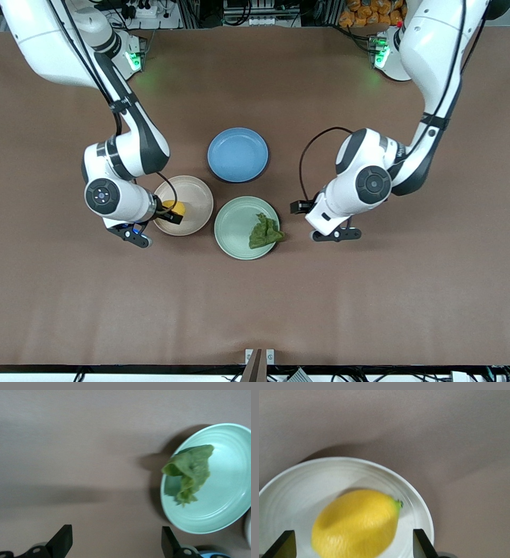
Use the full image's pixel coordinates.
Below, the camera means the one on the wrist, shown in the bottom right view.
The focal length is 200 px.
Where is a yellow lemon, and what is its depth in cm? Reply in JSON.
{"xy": [357, 528], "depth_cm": 17.2}
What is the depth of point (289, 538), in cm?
13.8
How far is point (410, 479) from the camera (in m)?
0.224
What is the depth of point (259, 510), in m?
0.209
